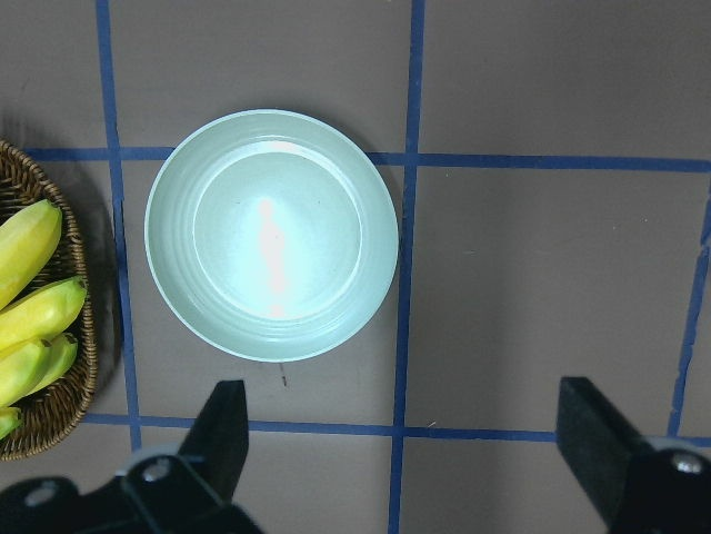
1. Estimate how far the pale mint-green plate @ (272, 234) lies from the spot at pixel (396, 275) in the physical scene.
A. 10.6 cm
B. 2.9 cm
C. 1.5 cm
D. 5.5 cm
A. 10.6 cm
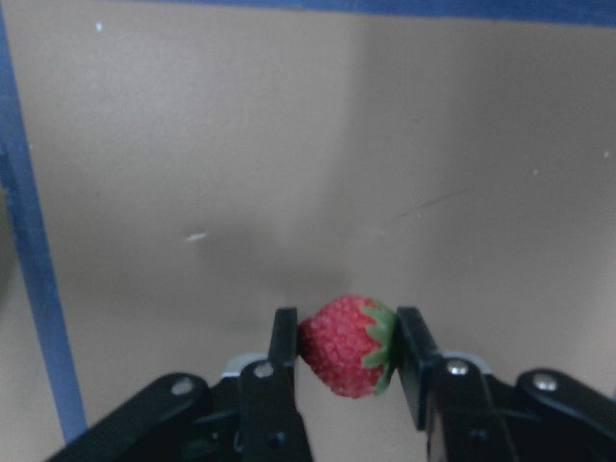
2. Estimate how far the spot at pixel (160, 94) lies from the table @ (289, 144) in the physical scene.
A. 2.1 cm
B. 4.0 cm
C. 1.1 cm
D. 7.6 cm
B. 4.0 cm
